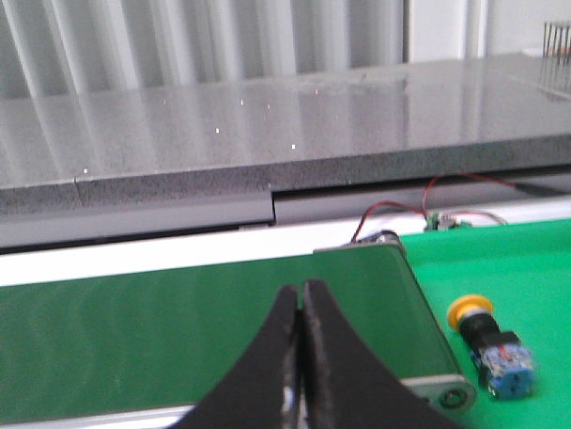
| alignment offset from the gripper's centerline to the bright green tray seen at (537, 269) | right 23 cm; down 15 cm |
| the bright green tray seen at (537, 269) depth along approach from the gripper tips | 29 cm |
